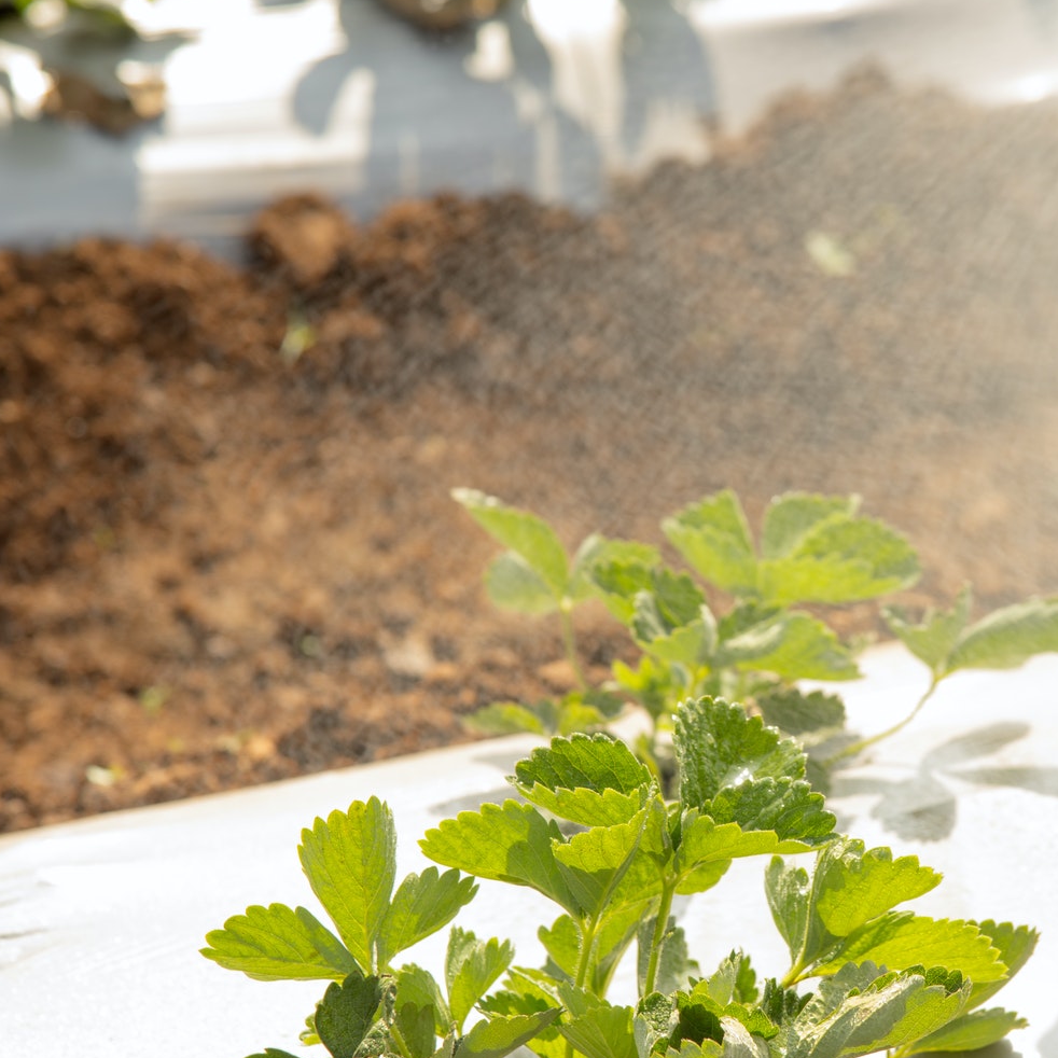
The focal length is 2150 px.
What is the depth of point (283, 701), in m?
1.045
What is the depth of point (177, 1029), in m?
0.705
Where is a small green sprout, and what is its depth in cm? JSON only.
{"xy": [649, 1046], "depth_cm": 58.0}
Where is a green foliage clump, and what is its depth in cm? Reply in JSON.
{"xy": [748, 620], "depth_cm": 77.6}
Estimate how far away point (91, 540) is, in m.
1.163
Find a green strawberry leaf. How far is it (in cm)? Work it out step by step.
Position in the image: (353, 872)
Opposite edges: (349, 807), (362, 969)
Apparent span = √((362 − 349)² + (969 − 807)²) = 163 px
Real span ≈ 4.4 cm
Depth = focal length × real span ÷ apparent span = 2150 × 4.4 ÷ 163 = 58.0 cm
